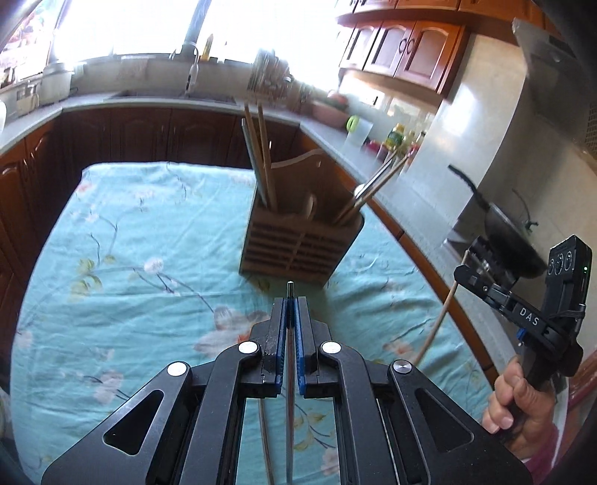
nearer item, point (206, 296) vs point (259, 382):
point (259, 382)
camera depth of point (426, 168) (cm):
81.3
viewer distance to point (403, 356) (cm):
30.1
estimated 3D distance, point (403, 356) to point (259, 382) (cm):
33.2
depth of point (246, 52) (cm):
127.0
